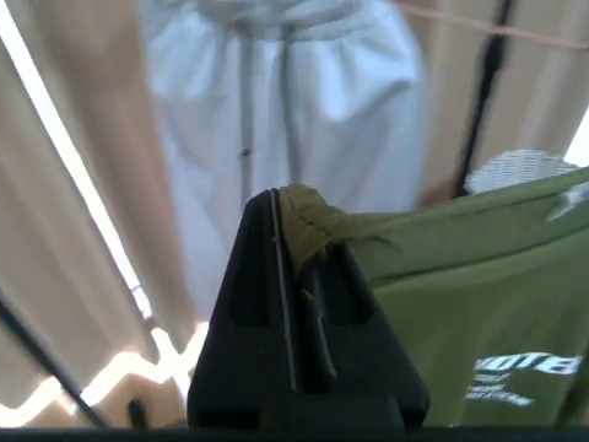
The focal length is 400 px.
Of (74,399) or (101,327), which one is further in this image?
(101,327)

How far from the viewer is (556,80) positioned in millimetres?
1083

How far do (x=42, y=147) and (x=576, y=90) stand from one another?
4.119ft

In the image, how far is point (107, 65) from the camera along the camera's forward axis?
629 millimetres

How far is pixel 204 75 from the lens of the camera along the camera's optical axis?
44.0 centimetres

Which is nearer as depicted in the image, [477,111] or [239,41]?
[239,41]

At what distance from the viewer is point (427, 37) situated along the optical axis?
875mm

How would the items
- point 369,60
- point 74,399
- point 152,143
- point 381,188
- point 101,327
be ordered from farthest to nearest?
point 101,327 > point 152,143 > point 74,399 > point 381,188 > point 369,60

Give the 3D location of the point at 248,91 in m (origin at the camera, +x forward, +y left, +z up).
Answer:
(0.417, 0.050, 0.137)

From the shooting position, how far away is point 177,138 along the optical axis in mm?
516

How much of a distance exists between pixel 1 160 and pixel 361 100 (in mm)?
665

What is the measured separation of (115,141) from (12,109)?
16.7cm

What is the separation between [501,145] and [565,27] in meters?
0.31

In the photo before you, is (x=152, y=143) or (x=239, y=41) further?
(x=152, y=143)

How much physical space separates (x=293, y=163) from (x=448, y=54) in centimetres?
66.7

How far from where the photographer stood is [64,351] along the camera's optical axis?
37.21 inches

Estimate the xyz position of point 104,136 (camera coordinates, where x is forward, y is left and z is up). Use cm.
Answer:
(68.0, 33.8, 15.1)

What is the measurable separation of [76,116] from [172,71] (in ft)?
0.93

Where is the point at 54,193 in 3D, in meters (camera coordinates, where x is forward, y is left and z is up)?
(0.718, 0.458, 0.053)

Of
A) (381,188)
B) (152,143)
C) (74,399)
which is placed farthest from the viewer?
(152,143)

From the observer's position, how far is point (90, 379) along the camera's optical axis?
3.453 feet

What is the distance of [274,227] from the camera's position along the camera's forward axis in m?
0.11

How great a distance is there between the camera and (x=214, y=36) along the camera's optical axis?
40.8cm
